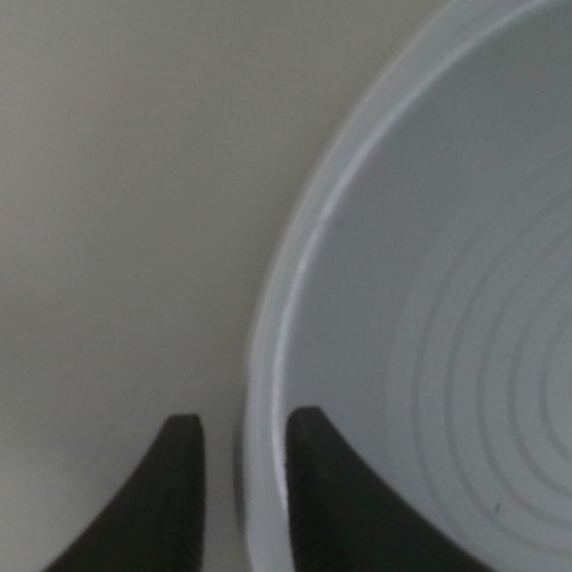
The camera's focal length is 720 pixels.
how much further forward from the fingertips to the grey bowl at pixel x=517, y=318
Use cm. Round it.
5 centimeters.
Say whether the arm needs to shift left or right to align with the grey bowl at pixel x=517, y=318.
Right.
